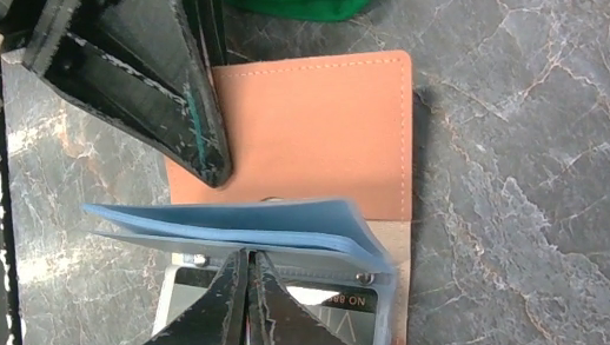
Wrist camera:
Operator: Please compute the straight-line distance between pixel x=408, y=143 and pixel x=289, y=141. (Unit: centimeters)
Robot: ~4.4cm.
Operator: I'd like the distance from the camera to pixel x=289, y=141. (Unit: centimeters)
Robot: ~19.6cm.
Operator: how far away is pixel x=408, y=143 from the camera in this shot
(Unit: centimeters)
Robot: ~18.0cm.
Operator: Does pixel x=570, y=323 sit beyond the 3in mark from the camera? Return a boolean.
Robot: True
